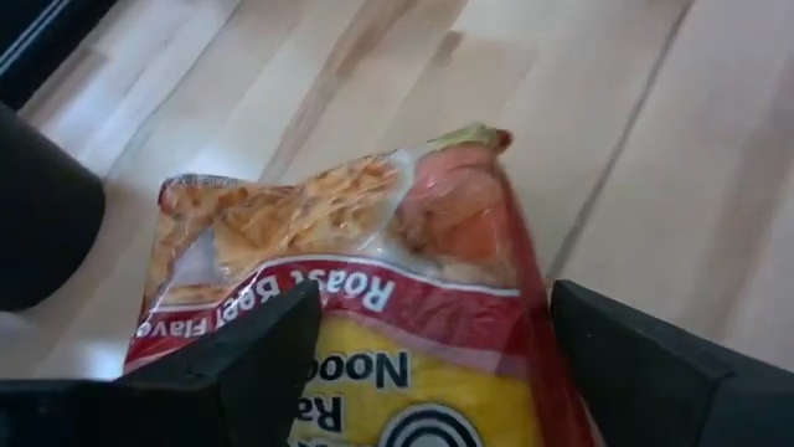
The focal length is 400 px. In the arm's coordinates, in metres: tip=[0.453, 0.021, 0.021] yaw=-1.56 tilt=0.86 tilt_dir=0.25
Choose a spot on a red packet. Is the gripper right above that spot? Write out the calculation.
Red packet: at (371, 309)
Spot straight below the gripper: (437, 297)
Offset right in the picture ≈ -0.013 m
Offset up in the picture ≈ -0.006 m
Picture right, in the arm's axes = (cos(yaw), sin(yaw)) = (cos(-1.56), sin(-1.56)) = (0.011, -1.000)
Picture up, in the arm's axes = (-sin(yaw), cos(yaw)) = (1.000, 0.011)
Move = offset right × picture right + offset up × picture up = -0.013 × (0.011, -1.000) + (-0.006) × (1.000, 0.011) = (-0.006, 0.013) m
Target = tip + move = (0.453, 0.021) + (-0.006, 0.013) = (0.447, 0.034) m
Length of the move = √((-0.006)² + 0.013²) = 0.014 m
Lined up (within 0.02 m)? 0.014 < 0.02, so yes
